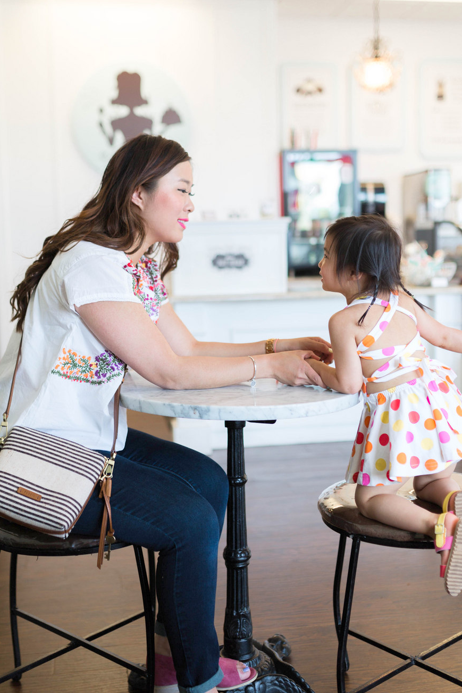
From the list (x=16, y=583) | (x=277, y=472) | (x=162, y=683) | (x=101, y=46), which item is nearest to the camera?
(x=162, y=683)

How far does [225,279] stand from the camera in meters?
4.16

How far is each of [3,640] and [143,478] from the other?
934mm

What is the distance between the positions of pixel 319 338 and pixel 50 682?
117 cm

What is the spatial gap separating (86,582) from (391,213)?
17.3ft

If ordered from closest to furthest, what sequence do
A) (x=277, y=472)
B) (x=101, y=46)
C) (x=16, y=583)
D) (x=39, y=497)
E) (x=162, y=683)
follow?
(x=39, y=497) → (x=162, y=683) → (x=16, y=583) → (x=277, y=472) → (x=101, y=46)

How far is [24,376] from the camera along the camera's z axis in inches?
62.6

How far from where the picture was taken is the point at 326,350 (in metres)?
1.82

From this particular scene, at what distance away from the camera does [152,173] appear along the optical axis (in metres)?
1.67

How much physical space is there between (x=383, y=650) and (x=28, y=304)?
4.23ft

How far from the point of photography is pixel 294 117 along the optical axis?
649 centimetres

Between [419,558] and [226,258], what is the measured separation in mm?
2104

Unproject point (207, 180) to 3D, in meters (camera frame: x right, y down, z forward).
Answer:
(-0.20, -1.35, 5.71)

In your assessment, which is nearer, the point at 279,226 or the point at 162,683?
the point at 162,683

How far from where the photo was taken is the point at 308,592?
237cm

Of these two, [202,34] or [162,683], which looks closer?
[162,683]

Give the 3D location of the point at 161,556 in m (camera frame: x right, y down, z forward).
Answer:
(-0.15, 0.44, 1.49)

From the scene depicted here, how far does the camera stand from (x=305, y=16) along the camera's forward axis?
20.9 ft

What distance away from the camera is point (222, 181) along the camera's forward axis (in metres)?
5.74

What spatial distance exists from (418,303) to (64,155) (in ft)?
14.2

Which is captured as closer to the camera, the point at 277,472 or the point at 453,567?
the point at 453,567

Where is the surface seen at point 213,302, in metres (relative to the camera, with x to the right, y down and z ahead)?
(-0.10, -0.26, 4.04)

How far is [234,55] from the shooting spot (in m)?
5.62
